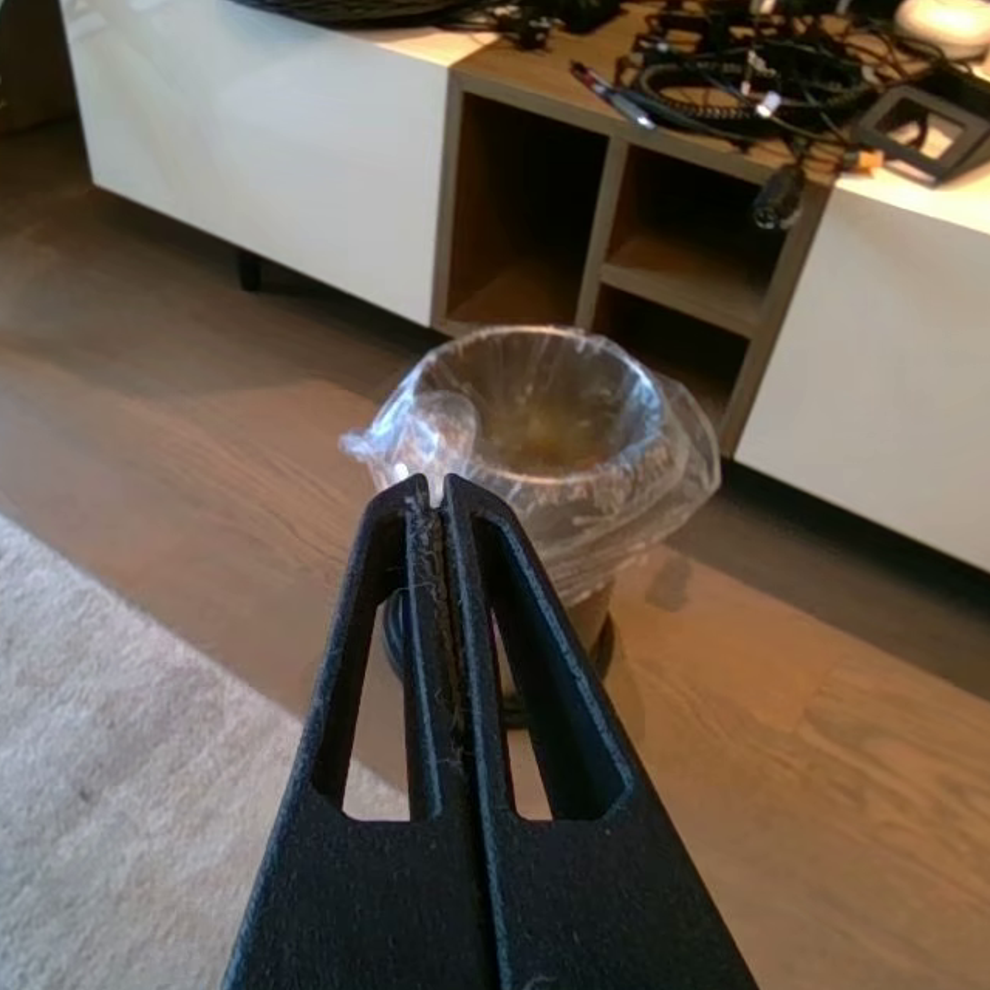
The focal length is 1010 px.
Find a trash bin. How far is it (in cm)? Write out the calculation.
Pixel: (548, 421)
Opposite edges: (428, 352), (658, 544)
Apparent size = sqrt((658 - 428)**2 + (544 - 352)**2) = 300 px
True size ~ 24.7 cm
Depth = focal length * true size / apparent size = 1010 * 24.7 / 300 = 83.2 cm
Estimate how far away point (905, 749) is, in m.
0.95
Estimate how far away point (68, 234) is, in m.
1.60
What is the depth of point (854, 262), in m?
0.84
